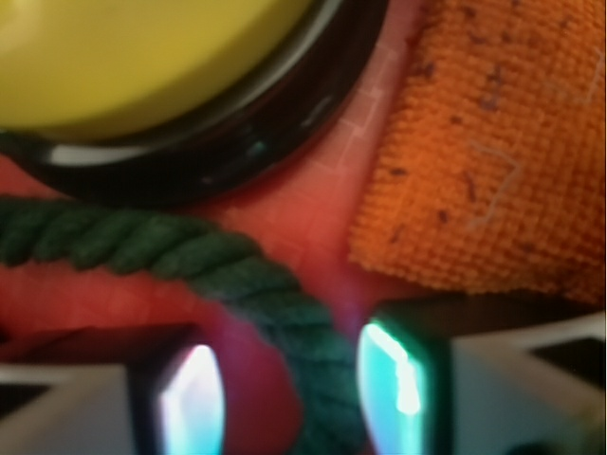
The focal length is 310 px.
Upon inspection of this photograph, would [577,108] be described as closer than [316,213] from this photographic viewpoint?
Yes

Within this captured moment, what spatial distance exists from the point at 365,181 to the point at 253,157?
0.073ft

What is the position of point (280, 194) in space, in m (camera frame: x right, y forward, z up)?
(-0.002, 0.062, 0.007)

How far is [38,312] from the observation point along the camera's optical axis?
0.221 ft

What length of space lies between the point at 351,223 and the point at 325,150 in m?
0.015

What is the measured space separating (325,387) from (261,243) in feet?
0.098

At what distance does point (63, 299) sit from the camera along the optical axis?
2.63 inches

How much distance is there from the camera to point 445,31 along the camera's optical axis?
0.043 metres

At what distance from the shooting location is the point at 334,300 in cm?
6.2

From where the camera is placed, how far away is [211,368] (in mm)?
63

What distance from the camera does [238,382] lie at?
64 millimetres

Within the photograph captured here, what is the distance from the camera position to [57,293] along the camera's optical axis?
67 millimetres

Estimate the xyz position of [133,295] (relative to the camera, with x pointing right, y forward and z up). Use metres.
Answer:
(-0.033, 0.065, -0.013)

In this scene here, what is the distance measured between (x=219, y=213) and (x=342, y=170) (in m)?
0.026

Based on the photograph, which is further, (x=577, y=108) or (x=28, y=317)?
(x=28, y=317)

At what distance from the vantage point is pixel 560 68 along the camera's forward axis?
0.127ft

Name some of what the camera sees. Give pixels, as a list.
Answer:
- rope (238, 275)
- yellow button (143, 57)
